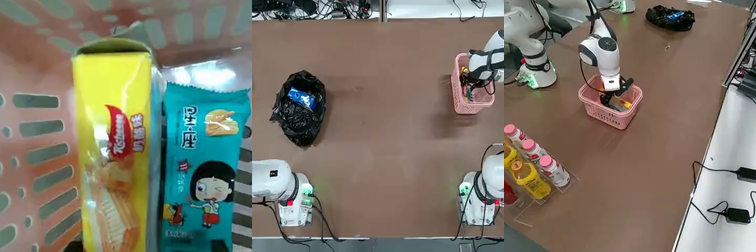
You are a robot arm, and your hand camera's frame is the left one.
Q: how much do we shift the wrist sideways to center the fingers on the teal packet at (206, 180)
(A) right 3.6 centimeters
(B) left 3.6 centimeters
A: A
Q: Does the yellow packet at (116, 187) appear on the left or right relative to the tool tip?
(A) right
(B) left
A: B
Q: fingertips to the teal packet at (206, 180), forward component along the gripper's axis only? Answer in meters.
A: 0.015 meters
